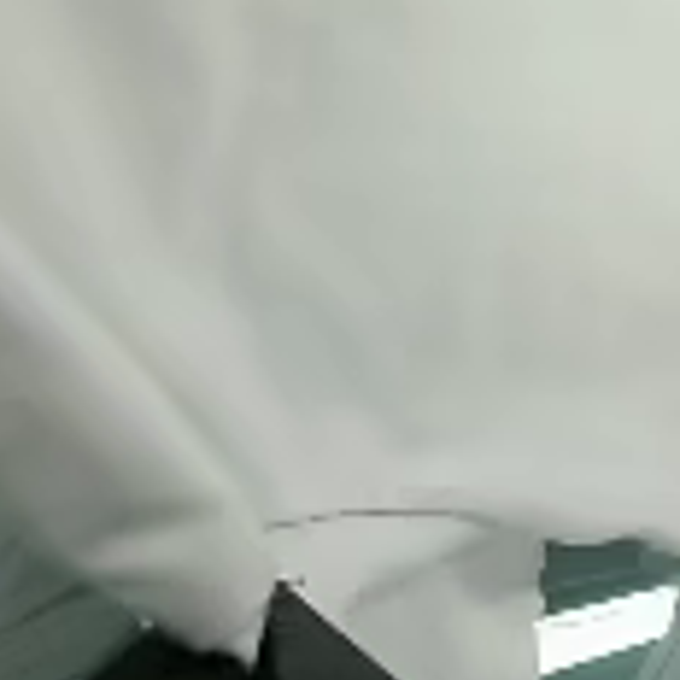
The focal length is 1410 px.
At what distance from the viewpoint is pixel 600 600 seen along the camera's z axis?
0.371m

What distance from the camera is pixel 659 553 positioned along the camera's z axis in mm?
393

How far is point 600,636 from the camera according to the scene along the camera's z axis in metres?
0.376

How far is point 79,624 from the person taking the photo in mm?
217

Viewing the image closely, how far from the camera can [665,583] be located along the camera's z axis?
404 millimetres
